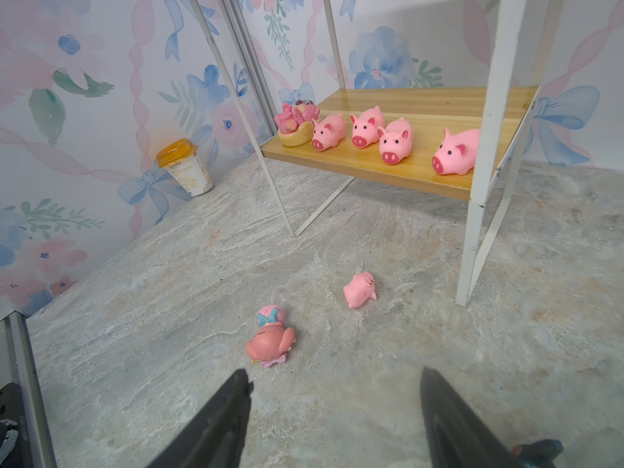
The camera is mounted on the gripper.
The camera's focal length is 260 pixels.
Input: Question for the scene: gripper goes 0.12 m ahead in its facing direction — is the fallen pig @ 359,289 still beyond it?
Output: Yes
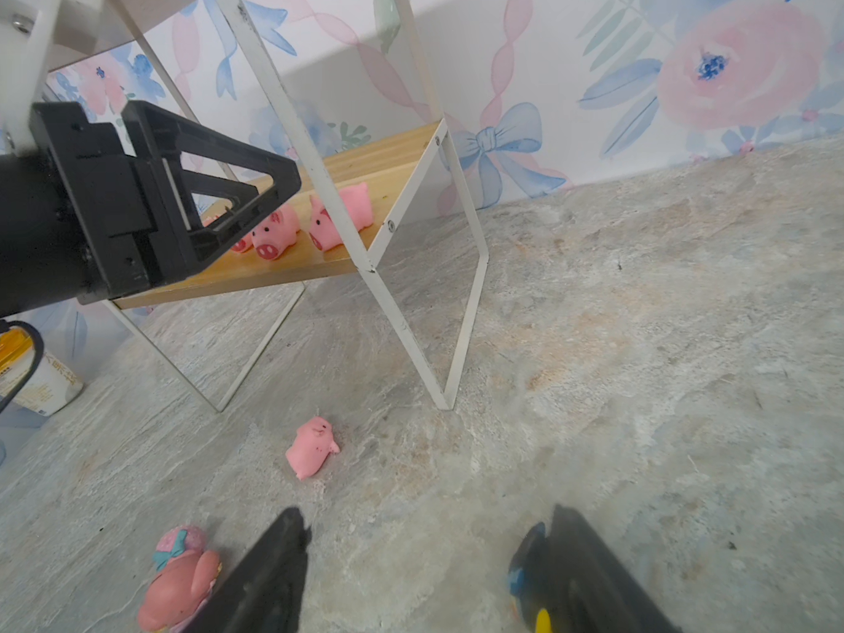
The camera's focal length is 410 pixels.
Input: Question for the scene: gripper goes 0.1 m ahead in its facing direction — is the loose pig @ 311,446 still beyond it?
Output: Yes
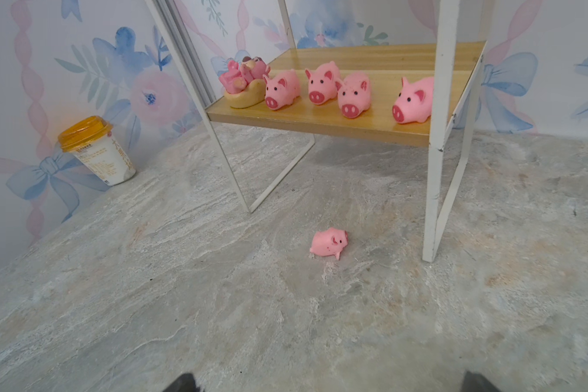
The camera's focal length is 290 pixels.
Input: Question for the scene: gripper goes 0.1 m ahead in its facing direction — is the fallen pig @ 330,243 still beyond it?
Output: Yes
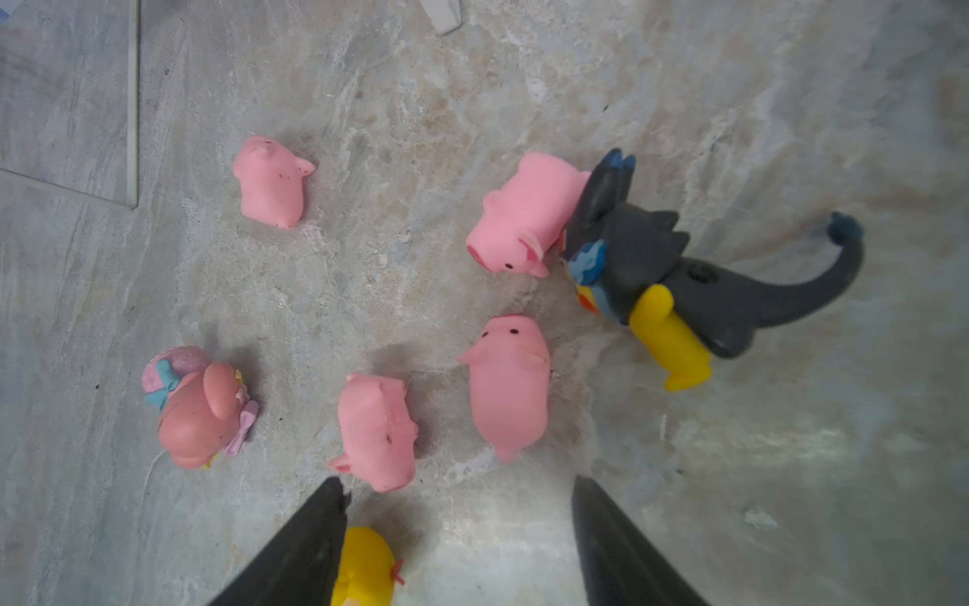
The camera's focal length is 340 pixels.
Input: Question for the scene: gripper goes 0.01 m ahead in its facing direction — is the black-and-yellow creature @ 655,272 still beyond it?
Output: Yes
